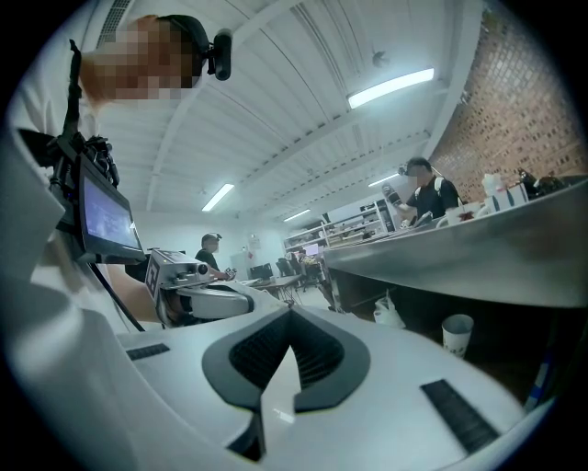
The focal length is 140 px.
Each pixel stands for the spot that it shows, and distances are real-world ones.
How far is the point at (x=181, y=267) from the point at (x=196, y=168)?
About 2.60 metres.
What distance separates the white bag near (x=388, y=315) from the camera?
About 0.36 metres.
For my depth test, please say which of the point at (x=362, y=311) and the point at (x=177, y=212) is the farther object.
The point at (x=177, y=212).
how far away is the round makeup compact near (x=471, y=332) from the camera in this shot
Round makeup compact not visible.
